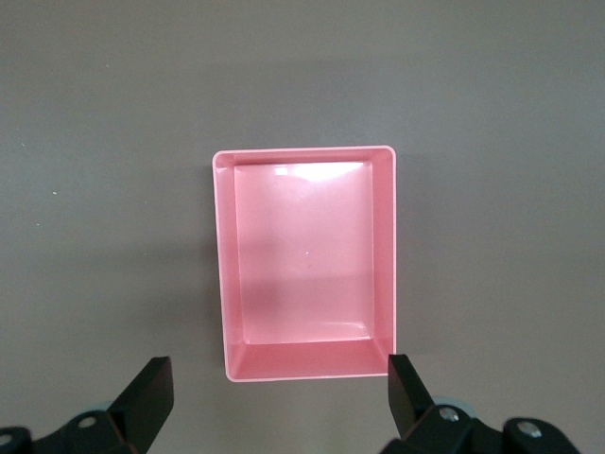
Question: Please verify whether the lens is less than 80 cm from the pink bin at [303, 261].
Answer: Yes.

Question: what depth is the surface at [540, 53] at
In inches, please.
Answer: 22.0 in.

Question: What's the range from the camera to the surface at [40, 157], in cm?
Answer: 56.6 cm.

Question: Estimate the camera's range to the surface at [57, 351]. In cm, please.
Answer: 60.5 cm.

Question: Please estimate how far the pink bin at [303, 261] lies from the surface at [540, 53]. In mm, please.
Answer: 489 mm.

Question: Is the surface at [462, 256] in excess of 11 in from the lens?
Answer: Yes.

